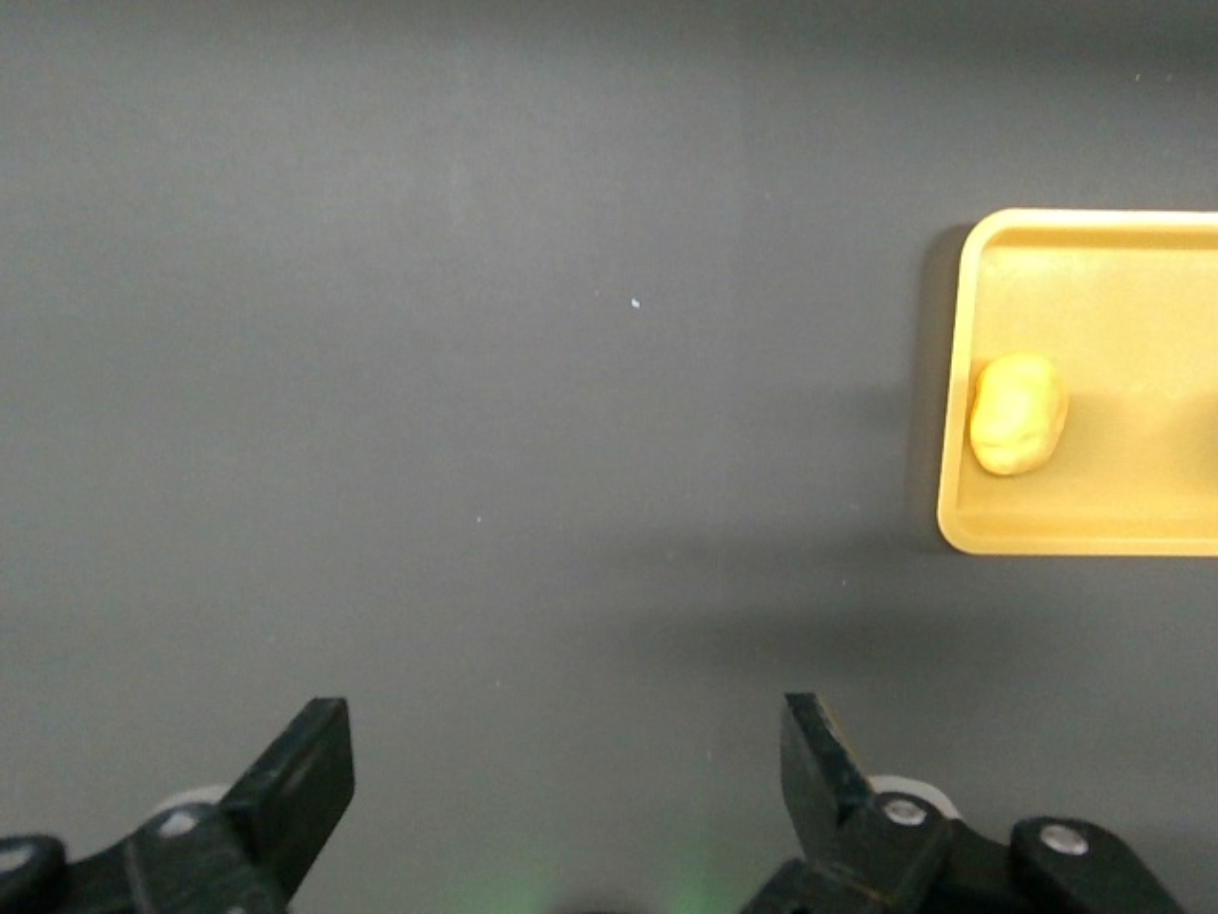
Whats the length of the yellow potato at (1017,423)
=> I make the yellow potato at (1017,423) about 9 centimetres.
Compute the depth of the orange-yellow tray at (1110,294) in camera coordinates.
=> Estimated at 57 centimetres.
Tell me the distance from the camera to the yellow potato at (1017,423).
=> Close to 54 centimetres.
